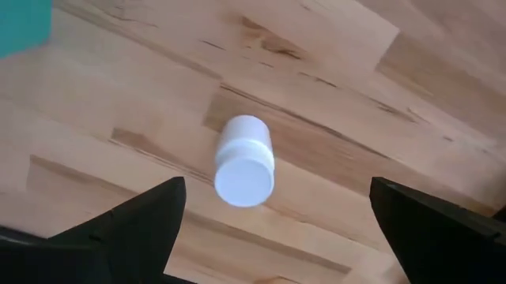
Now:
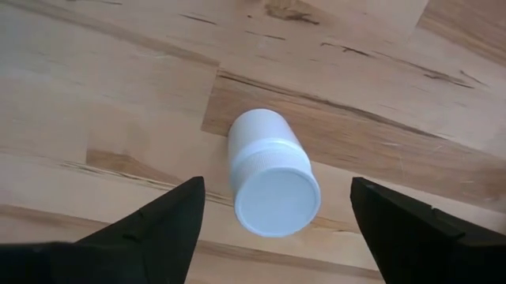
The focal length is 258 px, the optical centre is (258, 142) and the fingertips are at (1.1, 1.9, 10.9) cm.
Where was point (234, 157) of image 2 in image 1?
[220, 148]
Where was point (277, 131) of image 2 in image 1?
[256, 133]
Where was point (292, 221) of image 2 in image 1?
[252, 196]
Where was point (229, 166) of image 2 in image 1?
[215, 154]
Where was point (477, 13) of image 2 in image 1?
[423, 68]
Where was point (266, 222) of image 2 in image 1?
[234, 194]
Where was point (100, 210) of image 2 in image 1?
[115, 174]
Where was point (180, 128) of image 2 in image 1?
[185, 121]
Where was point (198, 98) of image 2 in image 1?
[202, 101]
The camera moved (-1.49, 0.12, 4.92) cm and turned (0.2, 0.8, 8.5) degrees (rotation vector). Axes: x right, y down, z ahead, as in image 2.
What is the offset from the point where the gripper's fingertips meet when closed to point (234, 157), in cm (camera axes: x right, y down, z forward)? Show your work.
In image 1: (220, 148)
Lens distortion: small
Without the rotation = (220, 148) rotated by (-0.2, -0.8, -8.5) degrees = (218, 155)
Shift in x = 218 − 234 = -16 px
Pixels from centre = 218 − 258 = -40 px
Depth = (focal length × move right − pixels from centre × move ahead) ÷ shift = (258 × (-1.49) − (-40) × 4.92) ÷ (-16) = (-384.42 − (-196.8)) ÷ (-16) = -187.62 ÷ (-16) = 11.7 cm
Right of the camera = (x − centre x) × depth ÷ focal length = (234 − 258) × 11.7 ÷ 258 = -1.1 cm
Down from the camera = (y − centre y) × depth ÷ focal length = (157 − 142) × 11.7 ÷ 258 = 0.7 cm
From the fingertips = (right, down, depth) − fingertips = (-1.1, 0.7, 11.7) − (1.1, 1.9, 10.9) = (-2.2, -1.2, 0.8) cm
If I closed now, would that point be between the fingertips? maybe
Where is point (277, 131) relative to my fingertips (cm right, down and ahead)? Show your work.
In image 1: (256, 133)
Lens distortion: small
Without the rotation = (256, 133) rotated by (-0.2, -0.8, -8.5) degrees = (251, 135)
Shift in x = 251 − 277 = -26 px
Pixels from centre = 251 − 258 = -7 px
Depth = (focal length × move right − pixels from centre × move ahead) ÷ shift = (258 × (-1.49) − (-7) × 4.92) ÷ (-26) = (-384.42 − (-34.44)) ÷ (-26) = -349.98 ÷ (-26) = 13.5 cm
Right of the camera = (x − centre x) × depth ÷ focal length = (277 − 258) × 13.5 ÷ 258 = 1.0 cm
Down from the camera = (y − centre y) × depth ÷ focal length = (131 − 142) × 13.5 ÷ 258 = -0.6 cm
From the fingertips = (right, down, depth) − fingertips = (1.0, -0.6, 13.5) − (1.1, 1.9, 10.9) = (-0.1, -2.5, 2.6) cm
If I closed now, would that point be between the fingertips? no
